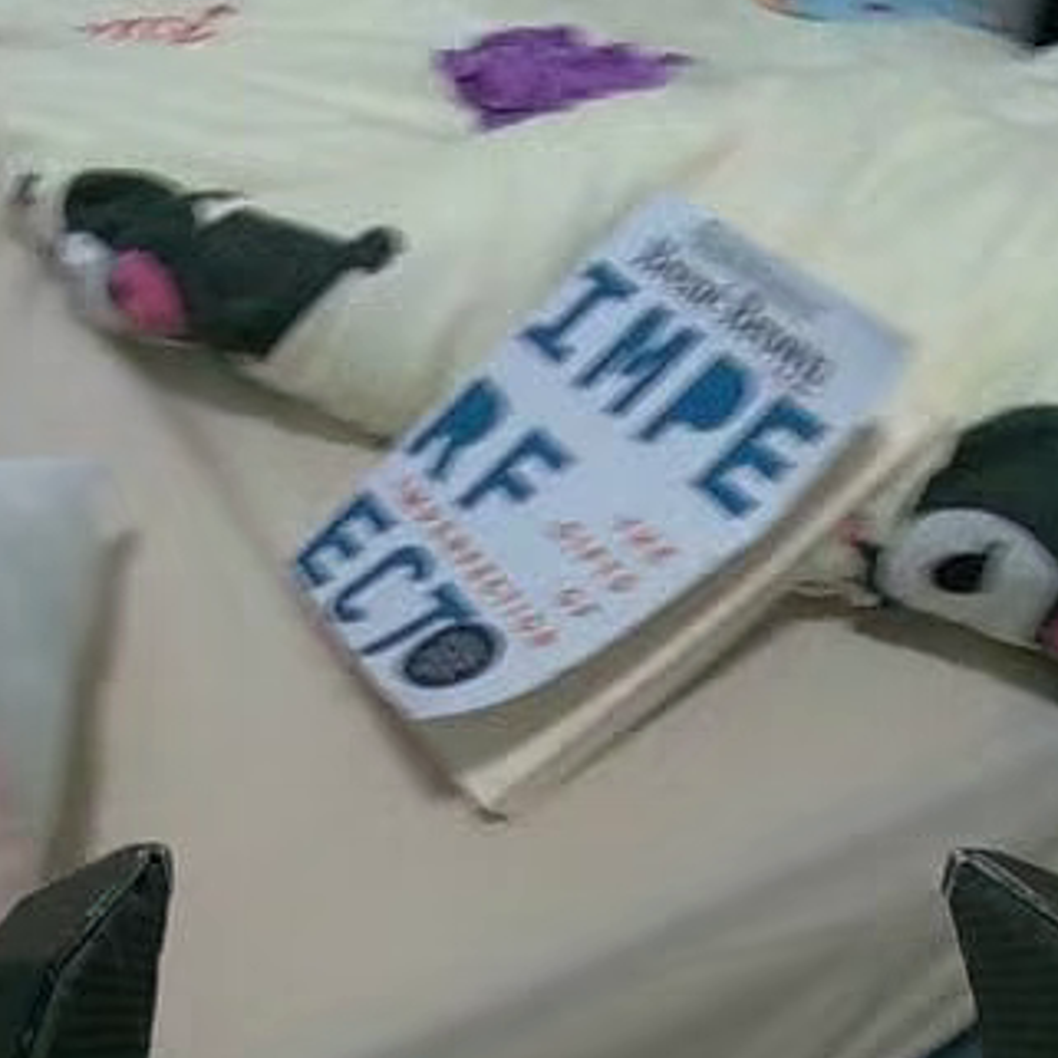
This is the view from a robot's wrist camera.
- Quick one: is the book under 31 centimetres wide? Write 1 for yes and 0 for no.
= 1
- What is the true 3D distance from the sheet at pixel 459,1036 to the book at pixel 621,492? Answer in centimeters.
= 19.3
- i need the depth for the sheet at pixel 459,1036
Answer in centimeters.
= 41.3
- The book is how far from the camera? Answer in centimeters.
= 46.3
